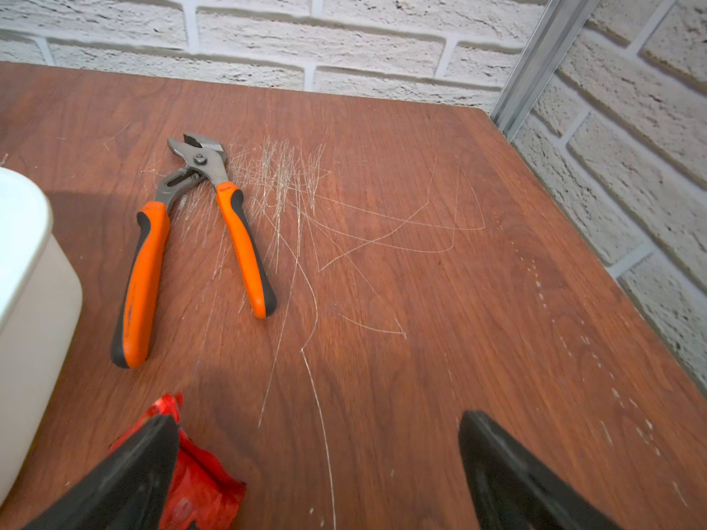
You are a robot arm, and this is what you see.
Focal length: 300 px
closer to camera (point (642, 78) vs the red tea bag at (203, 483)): the red tea bag at (203, 483)
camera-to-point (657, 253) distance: 11.7 in
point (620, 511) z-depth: 6.4 in
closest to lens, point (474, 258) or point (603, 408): point (603, 408)
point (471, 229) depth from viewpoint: 10.5 in
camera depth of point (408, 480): 5.8 in
